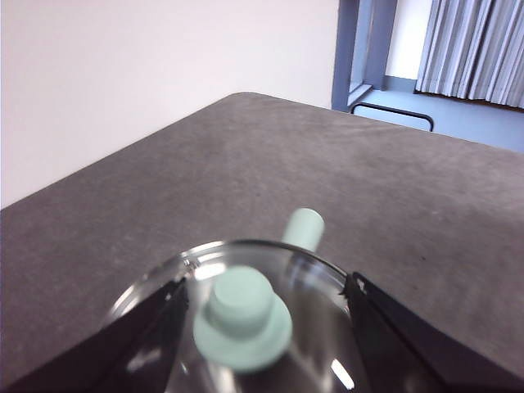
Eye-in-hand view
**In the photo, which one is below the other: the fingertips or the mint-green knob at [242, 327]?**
The mint-green knob at [242, 327]

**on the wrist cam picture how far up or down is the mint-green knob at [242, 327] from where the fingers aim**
47 mm down

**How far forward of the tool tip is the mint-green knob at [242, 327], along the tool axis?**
About 36 mm

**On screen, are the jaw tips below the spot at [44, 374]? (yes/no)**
No

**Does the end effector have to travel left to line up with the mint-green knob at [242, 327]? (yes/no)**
Yes

